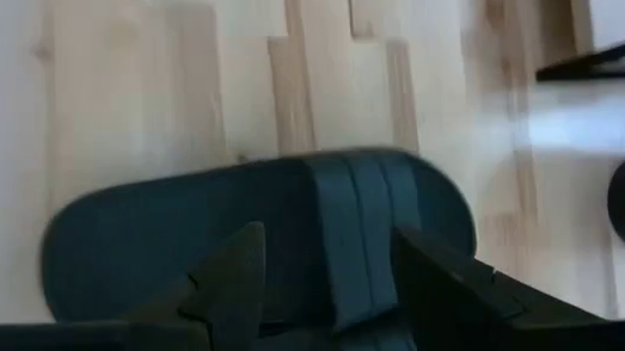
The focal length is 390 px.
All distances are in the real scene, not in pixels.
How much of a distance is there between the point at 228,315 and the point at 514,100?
0.951 ft

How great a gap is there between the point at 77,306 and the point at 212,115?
11.9cm

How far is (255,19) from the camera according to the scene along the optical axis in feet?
0.77

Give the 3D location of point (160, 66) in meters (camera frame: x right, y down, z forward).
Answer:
(-0.085, -0.062, 0.215)

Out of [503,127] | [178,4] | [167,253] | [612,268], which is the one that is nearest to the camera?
[167,253]

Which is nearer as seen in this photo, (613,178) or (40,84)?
(40,84)

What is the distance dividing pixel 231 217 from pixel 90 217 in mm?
71

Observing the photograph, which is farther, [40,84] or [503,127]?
[503,127]

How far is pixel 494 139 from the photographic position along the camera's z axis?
0.933ft

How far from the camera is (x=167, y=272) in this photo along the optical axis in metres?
0.18

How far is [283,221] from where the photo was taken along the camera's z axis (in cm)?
16.7

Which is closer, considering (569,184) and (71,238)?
(71,238)

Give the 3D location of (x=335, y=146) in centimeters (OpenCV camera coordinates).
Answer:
(1.4, -1.9, 24.6)

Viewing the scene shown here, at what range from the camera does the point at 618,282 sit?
318mm

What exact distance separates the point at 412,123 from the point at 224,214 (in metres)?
0.15

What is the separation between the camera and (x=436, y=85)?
0.27 m

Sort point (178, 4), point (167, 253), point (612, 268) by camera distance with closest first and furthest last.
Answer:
1. point (167, 253)
2. point (178, 4)
3. point (612, 268)

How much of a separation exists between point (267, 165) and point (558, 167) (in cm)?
24.6

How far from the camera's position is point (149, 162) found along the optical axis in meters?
0.21

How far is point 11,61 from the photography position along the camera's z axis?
19.2 centimetres

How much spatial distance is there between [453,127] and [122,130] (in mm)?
212

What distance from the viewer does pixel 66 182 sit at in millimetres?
199

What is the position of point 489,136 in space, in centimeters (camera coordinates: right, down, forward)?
(12.7, -2.8, 28.3)
